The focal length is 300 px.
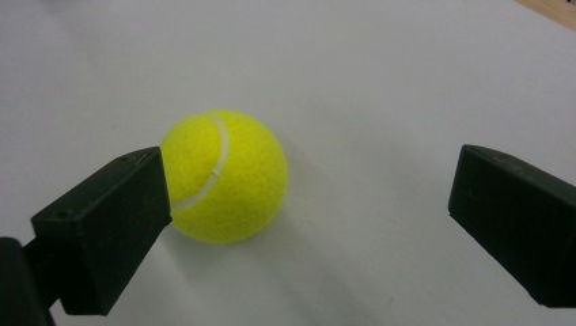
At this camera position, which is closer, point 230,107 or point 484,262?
point 484,262

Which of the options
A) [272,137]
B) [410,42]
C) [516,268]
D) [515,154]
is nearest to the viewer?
[516,268]

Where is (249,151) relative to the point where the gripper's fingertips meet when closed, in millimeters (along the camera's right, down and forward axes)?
(-25, -11, 16)

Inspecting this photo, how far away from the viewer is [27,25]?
251mm

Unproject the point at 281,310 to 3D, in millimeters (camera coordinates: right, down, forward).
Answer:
(-3, 77, 153)

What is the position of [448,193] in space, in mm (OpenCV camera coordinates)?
(104, 20, 190)

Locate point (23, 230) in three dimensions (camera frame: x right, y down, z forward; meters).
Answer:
(-0.150, 0.038, 0.167)

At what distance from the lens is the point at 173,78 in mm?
231

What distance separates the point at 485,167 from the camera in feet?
0.256

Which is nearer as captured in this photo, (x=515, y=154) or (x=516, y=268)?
(x=516, y=268)

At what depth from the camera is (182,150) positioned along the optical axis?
0.409ft

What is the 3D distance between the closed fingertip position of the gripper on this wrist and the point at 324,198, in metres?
0.076

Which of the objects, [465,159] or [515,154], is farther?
[515,154]

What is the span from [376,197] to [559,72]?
0.218 m

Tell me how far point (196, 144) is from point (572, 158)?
0.254m

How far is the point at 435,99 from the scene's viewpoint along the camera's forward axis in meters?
0.233

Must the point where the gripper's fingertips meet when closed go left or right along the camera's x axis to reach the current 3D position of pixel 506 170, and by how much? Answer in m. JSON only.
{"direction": "right", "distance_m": 0.045}

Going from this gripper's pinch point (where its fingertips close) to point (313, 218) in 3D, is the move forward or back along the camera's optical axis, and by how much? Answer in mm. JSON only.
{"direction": "forward", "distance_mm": 66}

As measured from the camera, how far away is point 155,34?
0.837 ft

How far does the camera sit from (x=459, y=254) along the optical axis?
6.74 inches

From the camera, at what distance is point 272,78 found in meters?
0.236

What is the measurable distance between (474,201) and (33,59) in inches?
12.18

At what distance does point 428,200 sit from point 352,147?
59mm

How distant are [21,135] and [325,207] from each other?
209 millimetres

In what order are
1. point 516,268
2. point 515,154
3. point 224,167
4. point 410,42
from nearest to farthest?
point 516,268, point 224,167, point 515,154, point 410,42

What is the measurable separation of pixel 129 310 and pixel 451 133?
9.14 inches

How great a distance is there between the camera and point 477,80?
0.808ft
